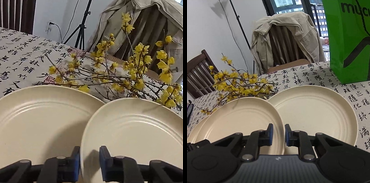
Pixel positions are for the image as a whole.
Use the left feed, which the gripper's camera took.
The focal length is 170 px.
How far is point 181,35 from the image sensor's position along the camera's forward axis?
0.860 m

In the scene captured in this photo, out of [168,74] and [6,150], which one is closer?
[6,150]

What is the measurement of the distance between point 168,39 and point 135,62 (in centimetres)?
8.3

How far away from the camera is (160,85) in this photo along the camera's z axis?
430mm

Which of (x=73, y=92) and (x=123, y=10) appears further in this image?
(x=123, y=10)

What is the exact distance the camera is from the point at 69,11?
148.8cm

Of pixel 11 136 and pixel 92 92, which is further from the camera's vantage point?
pixel 92 92

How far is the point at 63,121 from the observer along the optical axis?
0.756ft

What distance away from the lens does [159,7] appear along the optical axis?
0.844 metres

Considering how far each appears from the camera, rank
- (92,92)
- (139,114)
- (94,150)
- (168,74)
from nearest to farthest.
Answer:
(94,150)
(168,74)
(139,114)
(92,92)

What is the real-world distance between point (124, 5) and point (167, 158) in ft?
2.969

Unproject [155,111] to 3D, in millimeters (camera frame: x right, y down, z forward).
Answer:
(95, 29, 236)

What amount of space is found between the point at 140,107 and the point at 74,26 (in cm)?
149.9

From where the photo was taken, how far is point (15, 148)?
17.7cm

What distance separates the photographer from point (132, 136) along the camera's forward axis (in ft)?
0.676

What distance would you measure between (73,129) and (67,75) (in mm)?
135

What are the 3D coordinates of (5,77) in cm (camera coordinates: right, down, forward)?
(-15.4, -2.9, 27.5)

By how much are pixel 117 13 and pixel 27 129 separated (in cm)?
89.8

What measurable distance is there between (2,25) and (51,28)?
2.501ft

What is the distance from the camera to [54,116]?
231 mm

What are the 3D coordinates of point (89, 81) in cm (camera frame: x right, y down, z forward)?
(-0.4, -2.0, 33.5)

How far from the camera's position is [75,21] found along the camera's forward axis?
1.523 m

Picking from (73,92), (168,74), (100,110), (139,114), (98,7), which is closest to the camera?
(100,110)
